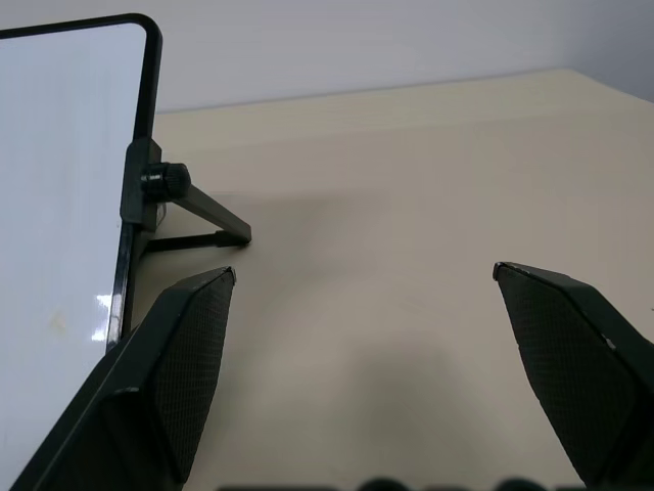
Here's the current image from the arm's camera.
- the surface at (299,373) depth (from camera): 17.9 cm
- d(the surface at (556,292), the surface at (189,436)): 7.3 cm
- the surface at (189,436) depth from viewpoint: 7.2 cm
- the surface at (538,355)-the surface at (279,362) closer to camera: The surface at (538,355)
- the surface at (610,324) distance from the surface at (279,362): 14.3 cm
- the surface at (610,324) z-depth: 6.8 cm
